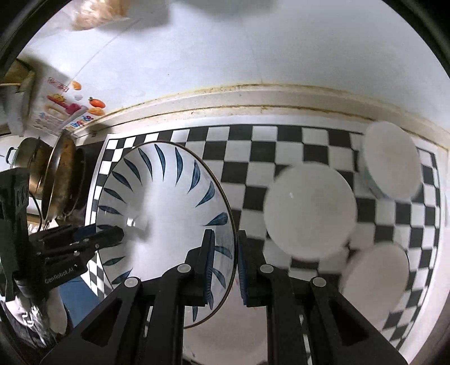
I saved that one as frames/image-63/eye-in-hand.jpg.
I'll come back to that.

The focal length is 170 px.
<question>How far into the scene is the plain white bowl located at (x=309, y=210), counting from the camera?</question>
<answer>approximately 0.181 meters</answer>
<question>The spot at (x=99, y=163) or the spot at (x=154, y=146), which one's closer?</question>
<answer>the spot at (x=154, y=146)</answer>
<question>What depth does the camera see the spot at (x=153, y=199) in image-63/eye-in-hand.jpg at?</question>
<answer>approximately 0.175 meters</answer>
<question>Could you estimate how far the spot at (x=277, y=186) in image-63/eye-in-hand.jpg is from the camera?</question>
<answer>approximately 0.200 meters</answer>
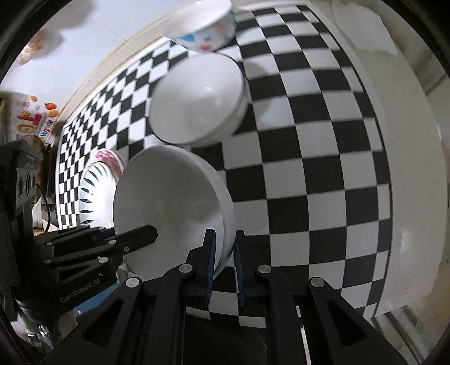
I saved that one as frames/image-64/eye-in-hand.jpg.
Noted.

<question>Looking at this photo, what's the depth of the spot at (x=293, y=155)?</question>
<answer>approximately 0.174 meters</answer>
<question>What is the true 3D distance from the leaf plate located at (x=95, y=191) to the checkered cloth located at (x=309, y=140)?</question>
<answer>approximately 0.366 meters</answer>
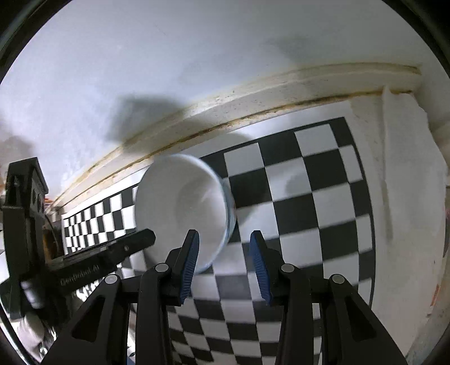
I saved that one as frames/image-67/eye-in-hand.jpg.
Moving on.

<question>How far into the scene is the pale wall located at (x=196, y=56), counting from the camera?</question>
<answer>approximately 0.101 meters</answer>
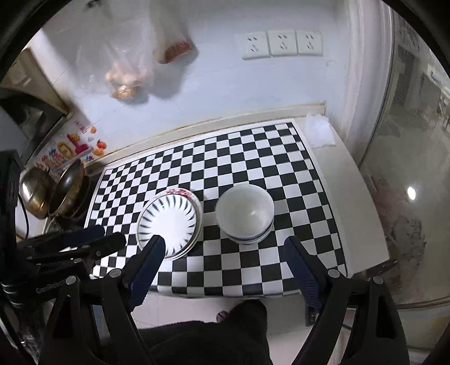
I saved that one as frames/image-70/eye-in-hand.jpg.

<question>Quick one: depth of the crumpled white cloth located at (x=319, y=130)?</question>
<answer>approximately 0.488 meters</answer>
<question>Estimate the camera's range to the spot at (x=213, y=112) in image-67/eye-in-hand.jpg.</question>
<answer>approximately 0.173 meters</answer>
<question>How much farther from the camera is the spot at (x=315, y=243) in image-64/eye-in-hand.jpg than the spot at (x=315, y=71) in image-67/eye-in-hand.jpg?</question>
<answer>0.044 meters</answer>
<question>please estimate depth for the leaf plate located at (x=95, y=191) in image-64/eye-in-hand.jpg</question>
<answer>approximately 0.274 meters</answer>
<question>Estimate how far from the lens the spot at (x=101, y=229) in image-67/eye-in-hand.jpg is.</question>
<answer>approximately 0.302 meters</answer>
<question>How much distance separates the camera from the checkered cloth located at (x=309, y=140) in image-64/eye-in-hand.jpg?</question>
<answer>approximately 0.167 meters</answer>
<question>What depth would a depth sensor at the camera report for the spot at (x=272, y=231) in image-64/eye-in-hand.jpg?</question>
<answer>approximately 0.181 meters</answer>
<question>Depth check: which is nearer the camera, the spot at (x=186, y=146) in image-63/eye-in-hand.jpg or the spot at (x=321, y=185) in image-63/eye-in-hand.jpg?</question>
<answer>the spot at (x=321, y=185) in image-63/eye-in-hand.jpg</answer>
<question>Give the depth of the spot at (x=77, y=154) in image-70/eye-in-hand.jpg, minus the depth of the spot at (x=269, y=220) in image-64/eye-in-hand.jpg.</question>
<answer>0.516 meters</answer>
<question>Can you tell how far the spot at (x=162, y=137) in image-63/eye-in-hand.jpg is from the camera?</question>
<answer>approximately 0.364 meters</answer>
